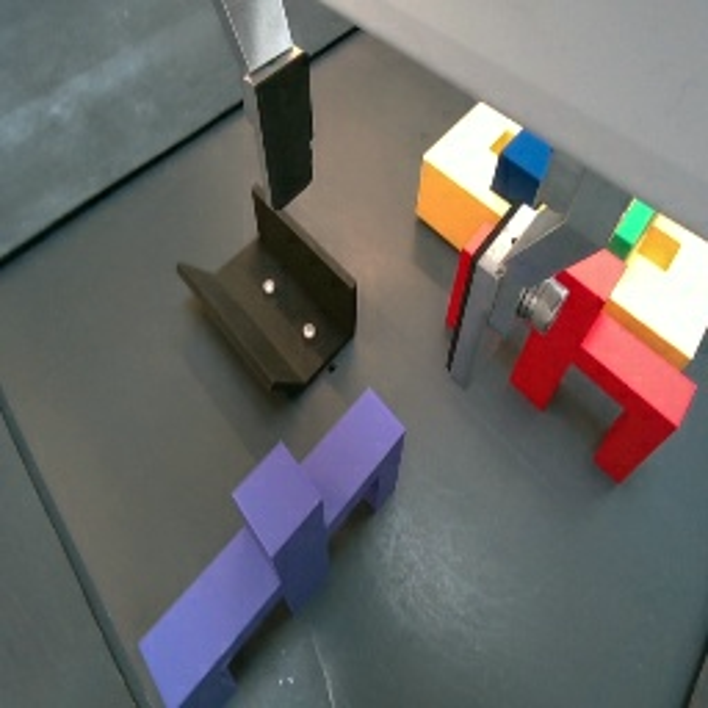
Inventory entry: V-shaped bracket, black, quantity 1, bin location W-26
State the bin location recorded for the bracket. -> Bin W-26
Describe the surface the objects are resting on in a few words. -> A flat dark grey surface
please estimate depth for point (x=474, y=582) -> 279mm
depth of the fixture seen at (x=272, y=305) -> 368mm
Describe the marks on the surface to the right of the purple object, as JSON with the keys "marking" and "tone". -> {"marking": "scuffs", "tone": "light"}
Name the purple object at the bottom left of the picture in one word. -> block
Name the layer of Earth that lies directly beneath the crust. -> The mantle
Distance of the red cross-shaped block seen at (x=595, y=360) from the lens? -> 274mm
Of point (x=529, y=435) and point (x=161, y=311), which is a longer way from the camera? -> point (x=161, y=311)
